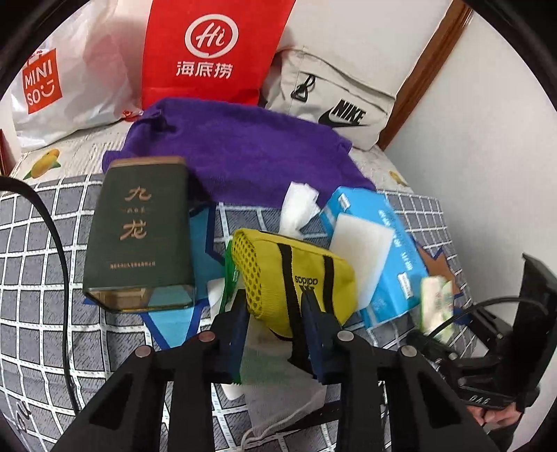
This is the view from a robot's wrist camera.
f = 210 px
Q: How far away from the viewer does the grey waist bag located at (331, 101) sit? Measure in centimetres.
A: The grey waist bag located at (331, 101) lies at roughly 35 cm from the camera.
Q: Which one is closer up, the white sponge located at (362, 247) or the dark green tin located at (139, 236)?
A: Checking the white sponge located at (362, 247) against the dark green tin located at (139, 236), the one with less depth is the dark green tin.
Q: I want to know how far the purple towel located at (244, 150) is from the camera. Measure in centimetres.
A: The range from the camera to the purple towel located at (244, 150) is 29 cm.
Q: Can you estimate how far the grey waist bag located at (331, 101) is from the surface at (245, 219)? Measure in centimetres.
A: A straight line from the surface at (245, 219) to the grey waist bag located at (331, 101) would be 32 cm long.
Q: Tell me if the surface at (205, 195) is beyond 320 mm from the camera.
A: No.
